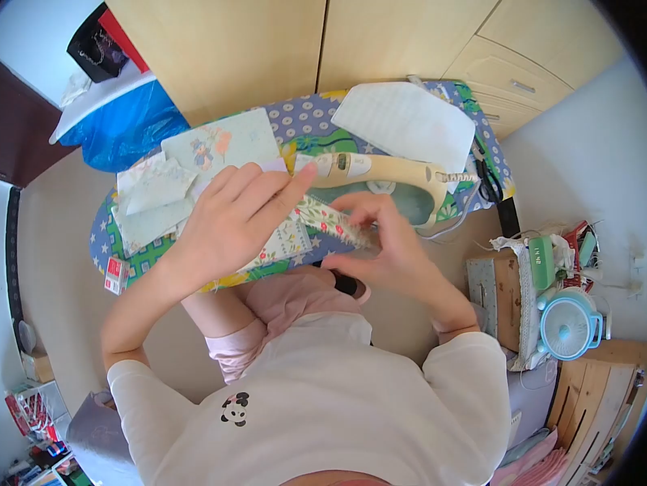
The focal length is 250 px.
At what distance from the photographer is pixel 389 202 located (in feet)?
0.69

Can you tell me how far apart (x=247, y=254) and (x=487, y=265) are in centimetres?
91.1

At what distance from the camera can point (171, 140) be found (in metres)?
0.36

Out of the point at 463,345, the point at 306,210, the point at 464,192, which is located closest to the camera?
the point at 306,210

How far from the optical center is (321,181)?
331 mm

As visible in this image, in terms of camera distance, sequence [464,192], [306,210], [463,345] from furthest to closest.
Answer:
[464,192] > [463,345] > [306,210]

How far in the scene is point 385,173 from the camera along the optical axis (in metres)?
0.30

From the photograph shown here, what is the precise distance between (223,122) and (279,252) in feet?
0.84

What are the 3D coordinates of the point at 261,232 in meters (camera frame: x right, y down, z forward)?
(-0.047, -0.008, 0.185)

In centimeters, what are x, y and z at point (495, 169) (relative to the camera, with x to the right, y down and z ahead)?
(37.9, -16.0, 43.2)

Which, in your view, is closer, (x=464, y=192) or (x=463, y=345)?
(x=463, y=345)

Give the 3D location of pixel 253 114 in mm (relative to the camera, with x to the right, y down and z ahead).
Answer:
(-122, -234, 393)

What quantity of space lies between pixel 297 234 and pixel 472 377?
31.9cm

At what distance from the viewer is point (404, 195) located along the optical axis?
1.160 ft

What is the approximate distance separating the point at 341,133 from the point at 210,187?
296 millimetres

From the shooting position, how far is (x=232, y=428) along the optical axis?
0.20m

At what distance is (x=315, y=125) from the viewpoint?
405 mm

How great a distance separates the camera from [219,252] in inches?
7.32

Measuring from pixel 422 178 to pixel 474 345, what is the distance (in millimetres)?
223

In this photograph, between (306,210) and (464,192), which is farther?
(464,192)

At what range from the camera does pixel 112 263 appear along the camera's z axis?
0.31 m

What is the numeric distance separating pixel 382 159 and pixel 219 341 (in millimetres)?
463
